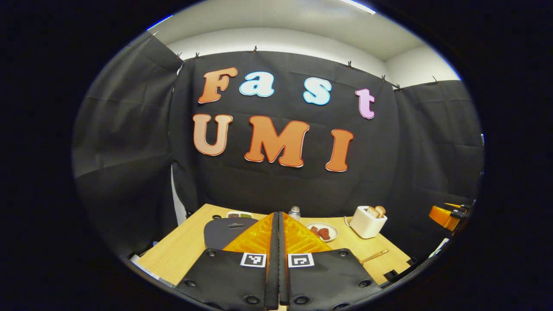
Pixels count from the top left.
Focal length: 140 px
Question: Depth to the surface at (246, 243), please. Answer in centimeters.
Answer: around 8.1 cm

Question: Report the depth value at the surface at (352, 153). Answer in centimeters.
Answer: around 78.3 cm

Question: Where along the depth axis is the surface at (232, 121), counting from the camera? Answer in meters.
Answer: around 0.804 m

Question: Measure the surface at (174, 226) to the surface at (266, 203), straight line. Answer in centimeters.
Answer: around 91.9 cm

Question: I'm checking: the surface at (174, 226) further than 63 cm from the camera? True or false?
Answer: true

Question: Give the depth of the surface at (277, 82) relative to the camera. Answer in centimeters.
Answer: around 78.7 cm

